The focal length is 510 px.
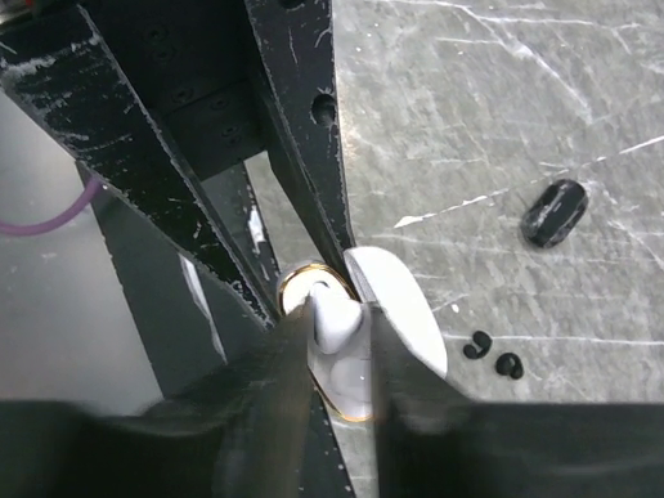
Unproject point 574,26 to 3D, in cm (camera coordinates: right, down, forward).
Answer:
(22.0, -20.2, 44.7)

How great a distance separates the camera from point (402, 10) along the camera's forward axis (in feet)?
1.390

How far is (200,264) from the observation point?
14.7 centimetres

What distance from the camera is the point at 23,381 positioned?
38.7 centimetres

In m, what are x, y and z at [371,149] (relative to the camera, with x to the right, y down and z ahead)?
(0.033, -0.083, 0.424)

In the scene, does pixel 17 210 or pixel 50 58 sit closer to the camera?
pixel 50 58

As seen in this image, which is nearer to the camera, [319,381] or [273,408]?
[273,408]

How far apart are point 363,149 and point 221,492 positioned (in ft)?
1.244

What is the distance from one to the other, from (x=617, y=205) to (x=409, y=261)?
20.8 centimetres

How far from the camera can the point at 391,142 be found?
426mm

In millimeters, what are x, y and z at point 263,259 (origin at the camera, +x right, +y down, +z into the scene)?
(-55, 8, 413)

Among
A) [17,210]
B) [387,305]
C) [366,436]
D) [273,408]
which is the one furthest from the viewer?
[366,436]

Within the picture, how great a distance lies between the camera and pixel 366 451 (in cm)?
43.2

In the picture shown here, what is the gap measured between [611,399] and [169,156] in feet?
1.599

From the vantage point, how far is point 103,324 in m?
0.393

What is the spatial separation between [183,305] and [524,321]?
0.969ft

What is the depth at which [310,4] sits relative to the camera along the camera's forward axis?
116mm

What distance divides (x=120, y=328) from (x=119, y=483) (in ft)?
1.251

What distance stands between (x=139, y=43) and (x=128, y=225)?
0.294 m

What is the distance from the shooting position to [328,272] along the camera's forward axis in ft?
0.508

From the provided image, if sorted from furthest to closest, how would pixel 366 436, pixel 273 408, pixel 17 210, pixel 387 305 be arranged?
1. pixel 366 436
2. pixel 17 210
3. pixel 387 305
4. pixel 273 408

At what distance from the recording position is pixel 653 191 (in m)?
0.465

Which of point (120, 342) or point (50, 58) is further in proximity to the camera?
point (120, 342)
